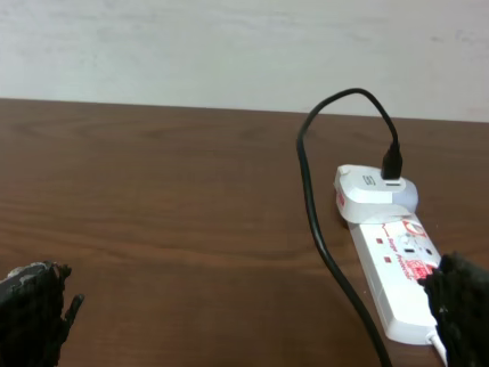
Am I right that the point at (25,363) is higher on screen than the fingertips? Nope.
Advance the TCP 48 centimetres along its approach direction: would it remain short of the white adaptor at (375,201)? Nope
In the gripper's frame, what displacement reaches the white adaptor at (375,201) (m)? Go 0.121 metres right, 0.100 metres down and 0.215 metres forward.
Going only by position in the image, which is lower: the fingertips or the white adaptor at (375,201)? The fingertips are lower in the image.
